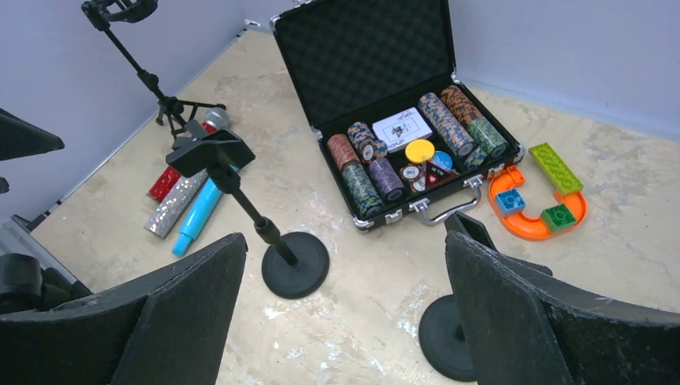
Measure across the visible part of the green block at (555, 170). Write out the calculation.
Actual span: about 9.5 cm
Edge pixels: (535, 146), (574, 192)
Span in the image = sqrt((574 - 535)^2 + (192 - 146)^2) = 60 px
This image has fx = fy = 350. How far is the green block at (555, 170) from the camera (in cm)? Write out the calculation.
Distance from the camera = focal length * actual span / span in the image = 350 * 9.5 / 60 = 55.4 cm
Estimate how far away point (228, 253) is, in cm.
12.9
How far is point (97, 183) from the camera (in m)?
0.74
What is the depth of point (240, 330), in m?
0.52
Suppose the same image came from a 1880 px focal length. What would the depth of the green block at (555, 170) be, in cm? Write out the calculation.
Distance from the camera = focal length * actual span / span in the image = 1880 * 9.5 / 60 = 297.7 cm
